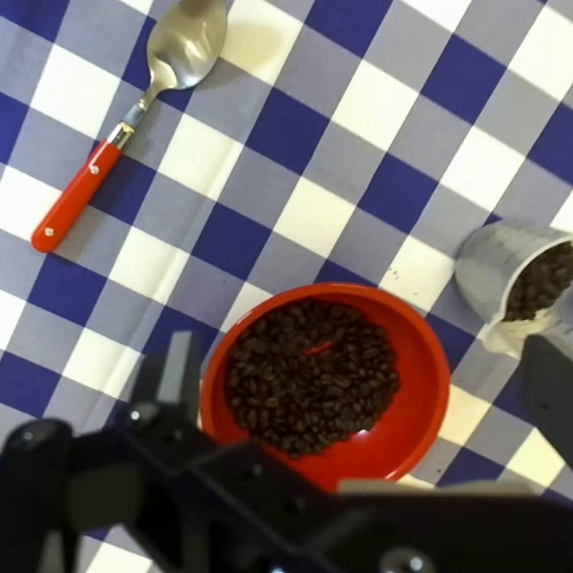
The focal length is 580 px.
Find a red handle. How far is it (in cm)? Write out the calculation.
Location: (53, 228)
Edge pixels: (37, 250), (114, 145)
Apparent span = √((114 − 37)² + (250 − 145)²) = 130 px
True span ≈ 8.8 cm
Distance from the camera = focal length × true span / apparent span = 580 × 8.8 / 130 = 39.3 cm
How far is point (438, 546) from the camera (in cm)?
8.1
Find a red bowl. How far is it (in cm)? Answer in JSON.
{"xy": [383, 452], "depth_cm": 40.2}
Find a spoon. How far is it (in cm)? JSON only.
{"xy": [188, 34], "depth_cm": 34.8}
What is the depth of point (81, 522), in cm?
10.8
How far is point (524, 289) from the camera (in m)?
0.396
